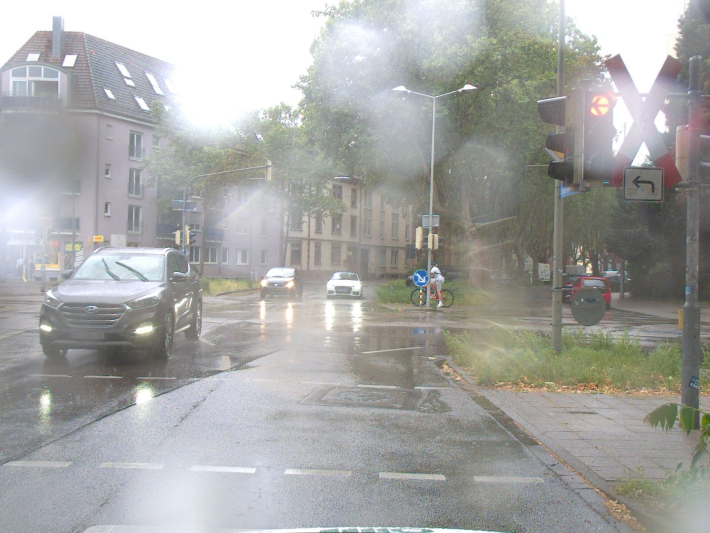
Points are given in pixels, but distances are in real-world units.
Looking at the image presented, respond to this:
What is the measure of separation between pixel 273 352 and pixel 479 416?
5285 mm

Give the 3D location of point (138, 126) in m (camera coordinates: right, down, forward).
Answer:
(-16.99, -10.46, 55.70)

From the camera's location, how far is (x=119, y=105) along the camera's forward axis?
54092mm

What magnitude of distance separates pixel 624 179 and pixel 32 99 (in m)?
52.1

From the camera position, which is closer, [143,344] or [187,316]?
[143,344]

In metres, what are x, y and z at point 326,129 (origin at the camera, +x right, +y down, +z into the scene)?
(-1.46, -6.76, 36.87)

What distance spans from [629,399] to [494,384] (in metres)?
1.62

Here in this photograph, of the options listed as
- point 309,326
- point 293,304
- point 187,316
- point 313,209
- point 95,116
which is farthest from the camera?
point 313,209

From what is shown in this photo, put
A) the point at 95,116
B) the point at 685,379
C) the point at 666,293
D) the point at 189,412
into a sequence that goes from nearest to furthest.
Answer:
the point at 189,412 → the point at 685,379 → the point at 666,293 → the point at 95,116

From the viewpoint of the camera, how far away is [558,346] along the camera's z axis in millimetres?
11306

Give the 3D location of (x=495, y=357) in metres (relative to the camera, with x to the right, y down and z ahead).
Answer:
(2.12, 1.30, 10.82)

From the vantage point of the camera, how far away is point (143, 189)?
185 feet

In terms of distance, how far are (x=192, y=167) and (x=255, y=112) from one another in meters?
7.97

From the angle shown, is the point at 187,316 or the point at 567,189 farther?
the point at 187,316

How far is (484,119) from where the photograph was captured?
33.4 metres

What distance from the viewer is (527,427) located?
704 centimetres

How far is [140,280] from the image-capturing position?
10720mm

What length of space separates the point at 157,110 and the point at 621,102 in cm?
5213

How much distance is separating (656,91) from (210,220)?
197 feet

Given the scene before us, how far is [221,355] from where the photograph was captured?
11141 millimetres

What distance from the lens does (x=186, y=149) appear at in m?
52.8

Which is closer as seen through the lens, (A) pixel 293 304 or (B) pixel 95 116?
(A) pixel 293 304

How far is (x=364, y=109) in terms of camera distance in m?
34.2
